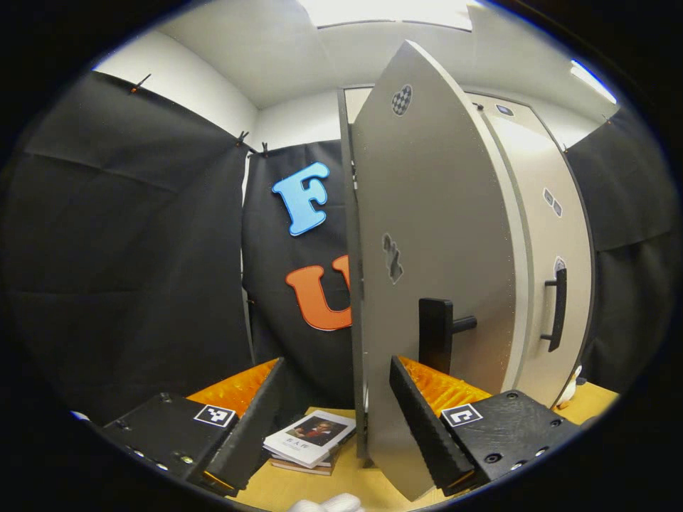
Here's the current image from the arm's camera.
How far is the spot at <155, 268> from me, looking through this camera, in inches?
20.6
So which is further, the spot at <190, 350> or the spot at <225, 376>?
spot at <225, 376>
Answer this for the image: the spot at <276, 161> closer to the camera than the spot at <301, 136>?
yes
Find the distance between the spot at <309, 156> and the camera. [inches]
37.8
Less than 20 inches between the lens and the spot at <302, 149>?
no
I need the actual distance from the spot at <302, 149> to the spot at <225, 376>, not the on-screen one. [inches]
46.7
